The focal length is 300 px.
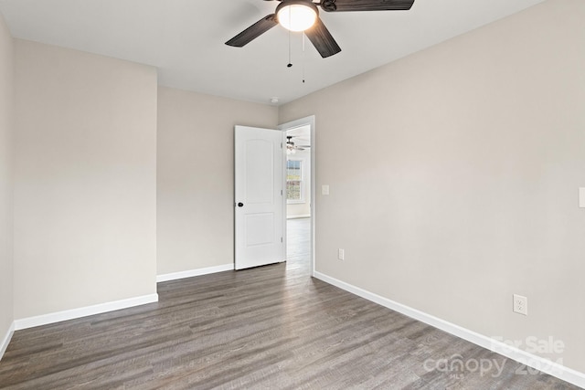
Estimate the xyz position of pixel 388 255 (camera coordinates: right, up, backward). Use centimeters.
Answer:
(98, -62, -304)

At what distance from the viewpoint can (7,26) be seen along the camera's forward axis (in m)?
2.32

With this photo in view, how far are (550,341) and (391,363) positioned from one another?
1057mm

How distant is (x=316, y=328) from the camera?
257cm

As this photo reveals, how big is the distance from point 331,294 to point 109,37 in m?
3.30

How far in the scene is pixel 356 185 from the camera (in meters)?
3.39

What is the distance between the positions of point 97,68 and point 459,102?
331cm

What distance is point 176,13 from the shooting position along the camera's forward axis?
2.16 metres

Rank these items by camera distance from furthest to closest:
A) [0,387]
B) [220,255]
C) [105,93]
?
1. [220,255]
2. [105,93]
3. [0,387]

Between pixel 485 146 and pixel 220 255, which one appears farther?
pixel 220 255

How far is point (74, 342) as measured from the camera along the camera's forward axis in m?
2.34

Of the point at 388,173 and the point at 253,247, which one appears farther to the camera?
the point at 253,247

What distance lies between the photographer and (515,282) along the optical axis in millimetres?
2139

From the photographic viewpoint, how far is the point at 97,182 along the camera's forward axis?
112 inches

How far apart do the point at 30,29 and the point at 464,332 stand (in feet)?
14.1

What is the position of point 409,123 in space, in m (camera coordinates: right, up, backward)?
(1.12, 0.68, -2.84)

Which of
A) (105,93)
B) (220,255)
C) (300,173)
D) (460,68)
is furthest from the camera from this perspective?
(300,173)

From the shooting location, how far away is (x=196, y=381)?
1.87 meters

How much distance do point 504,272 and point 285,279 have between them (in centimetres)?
245

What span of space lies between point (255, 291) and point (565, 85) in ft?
10.7

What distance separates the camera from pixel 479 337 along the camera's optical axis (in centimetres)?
231

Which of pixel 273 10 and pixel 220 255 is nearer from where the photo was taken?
pixel 273 10

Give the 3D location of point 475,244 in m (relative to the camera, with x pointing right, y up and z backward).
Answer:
(1.46, -0.39, -2.36)
